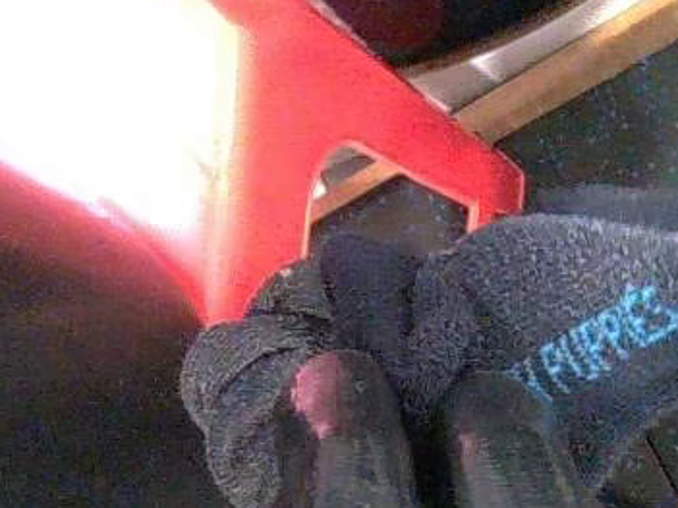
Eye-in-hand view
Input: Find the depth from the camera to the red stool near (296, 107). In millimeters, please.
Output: 337mm
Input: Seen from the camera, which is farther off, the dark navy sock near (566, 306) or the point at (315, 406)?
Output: the dark navy sock near (566, 306)
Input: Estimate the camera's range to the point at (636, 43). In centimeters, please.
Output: 70.0cm
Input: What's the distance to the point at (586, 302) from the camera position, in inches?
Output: 4.3in
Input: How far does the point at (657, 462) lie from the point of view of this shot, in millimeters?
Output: 639mm
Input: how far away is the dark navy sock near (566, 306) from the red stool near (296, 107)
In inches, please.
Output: 9.6in
